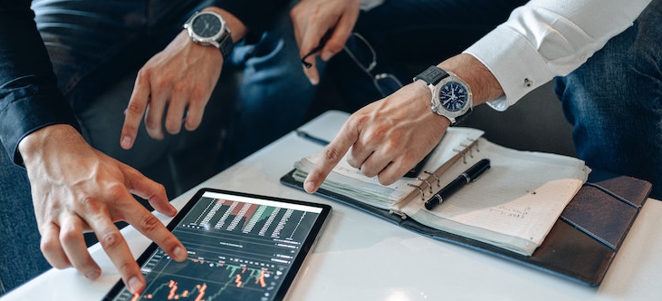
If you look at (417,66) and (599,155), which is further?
(417,66)

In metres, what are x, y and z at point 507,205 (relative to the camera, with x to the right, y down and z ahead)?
(0.24, 0.07, 0.71)

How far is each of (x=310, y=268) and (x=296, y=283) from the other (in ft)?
0.10

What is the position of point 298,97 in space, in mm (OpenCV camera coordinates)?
(-78, -126, 1249)

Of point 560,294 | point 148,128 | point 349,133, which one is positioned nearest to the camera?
point 560,294

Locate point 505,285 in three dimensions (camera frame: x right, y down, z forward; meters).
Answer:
(0.20, 0.16, 0.61)

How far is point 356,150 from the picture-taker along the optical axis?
748 millimetres

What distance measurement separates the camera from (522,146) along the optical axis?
3.61ft

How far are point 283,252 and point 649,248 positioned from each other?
456 mm

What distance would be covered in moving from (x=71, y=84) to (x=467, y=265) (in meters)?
0.86

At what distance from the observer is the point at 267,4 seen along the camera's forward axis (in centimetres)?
111

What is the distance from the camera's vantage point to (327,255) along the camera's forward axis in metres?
0.68

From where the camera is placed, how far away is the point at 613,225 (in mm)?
659

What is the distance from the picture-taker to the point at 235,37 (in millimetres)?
1062

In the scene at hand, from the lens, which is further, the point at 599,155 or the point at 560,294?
the point at 599,155

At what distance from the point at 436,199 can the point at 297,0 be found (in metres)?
0.63

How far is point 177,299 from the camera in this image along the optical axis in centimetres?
60

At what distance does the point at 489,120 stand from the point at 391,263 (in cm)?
58

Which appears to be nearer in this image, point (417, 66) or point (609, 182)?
point (609, 182)

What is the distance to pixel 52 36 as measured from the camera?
1.06 m

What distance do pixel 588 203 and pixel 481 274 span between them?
0.64 ft

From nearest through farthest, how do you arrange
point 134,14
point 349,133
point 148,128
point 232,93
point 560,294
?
point 560,294 < point 349,133 < point 148,128 < point 134,14 < point 232,93

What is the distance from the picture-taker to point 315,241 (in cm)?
70
